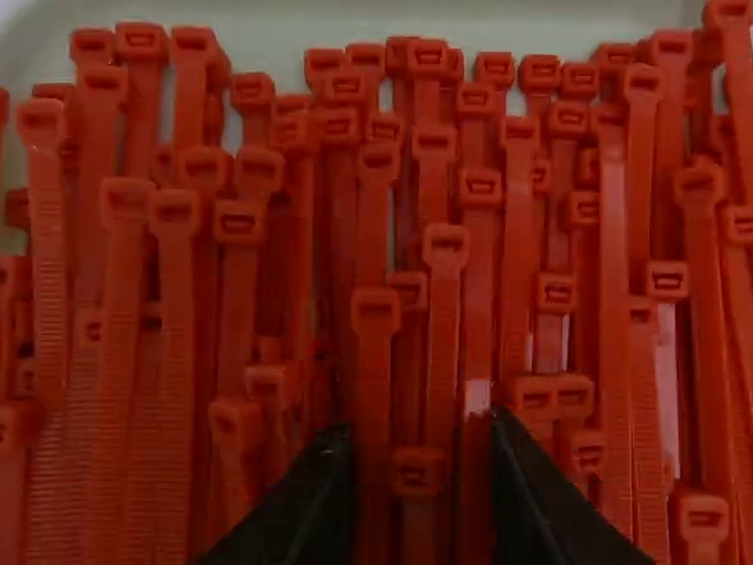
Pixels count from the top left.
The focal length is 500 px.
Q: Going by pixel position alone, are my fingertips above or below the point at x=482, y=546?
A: Above.
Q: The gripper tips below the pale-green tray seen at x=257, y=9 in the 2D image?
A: Yes.
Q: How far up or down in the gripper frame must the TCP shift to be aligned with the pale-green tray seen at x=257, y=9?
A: 0.075 meters up.
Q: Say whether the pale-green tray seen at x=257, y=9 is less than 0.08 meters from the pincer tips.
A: No.
